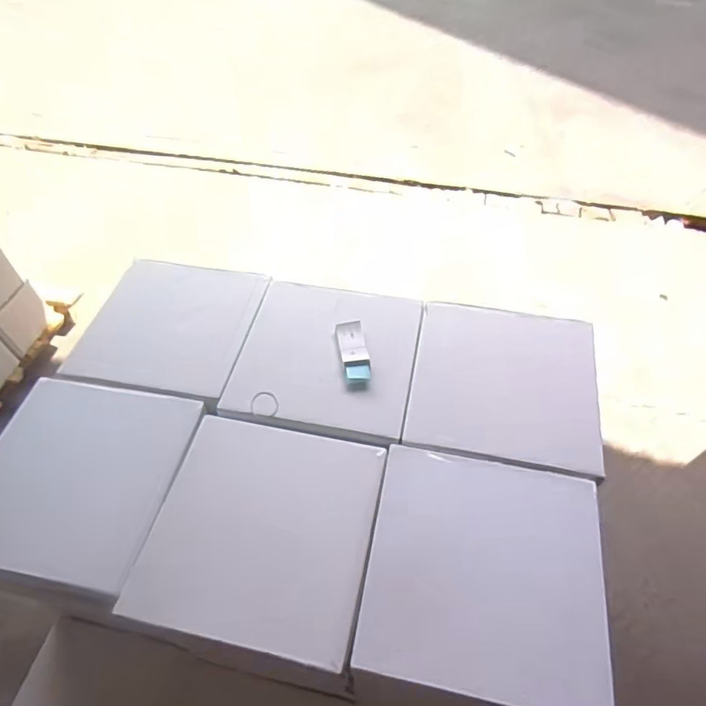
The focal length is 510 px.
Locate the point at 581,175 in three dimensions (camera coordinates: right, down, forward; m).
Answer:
(1.078, -0.840, 2.400)

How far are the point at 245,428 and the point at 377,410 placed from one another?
223mm

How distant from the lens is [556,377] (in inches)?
33.92

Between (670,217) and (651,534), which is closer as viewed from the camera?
(651,534)

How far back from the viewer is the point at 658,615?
1.199 meters

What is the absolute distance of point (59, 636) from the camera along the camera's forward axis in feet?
3.520

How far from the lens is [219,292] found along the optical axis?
104.8 cm

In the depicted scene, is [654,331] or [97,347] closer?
[97,347]

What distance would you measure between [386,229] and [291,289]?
1299 mm

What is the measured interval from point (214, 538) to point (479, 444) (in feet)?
1.440

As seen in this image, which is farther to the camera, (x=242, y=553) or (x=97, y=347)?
(x=97, y=347)

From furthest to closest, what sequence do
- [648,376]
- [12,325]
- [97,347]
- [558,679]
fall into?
[648,376] → [12,325] → [97,347] → [558,679]

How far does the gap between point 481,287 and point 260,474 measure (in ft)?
4.505

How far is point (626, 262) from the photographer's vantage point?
79.41 inches

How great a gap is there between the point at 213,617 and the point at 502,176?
2.425 meters

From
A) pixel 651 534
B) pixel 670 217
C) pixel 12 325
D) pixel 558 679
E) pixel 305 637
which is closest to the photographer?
pixel 558 679

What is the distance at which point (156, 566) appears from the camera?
72.5cm

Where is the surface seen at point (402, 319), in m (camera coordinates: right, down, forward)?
(0.095, -0.063, 0.976)

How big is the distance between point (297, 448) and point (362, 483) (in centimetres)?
12.1

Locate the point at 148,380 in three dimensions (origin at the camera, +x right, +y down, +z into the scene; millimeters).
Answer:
(-367, 49, 912)

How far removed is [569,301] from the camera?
74.91 inches

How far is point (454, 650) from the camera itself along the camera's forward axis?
678 millimetres

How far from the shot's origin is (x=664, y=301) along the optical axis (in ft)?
6.042
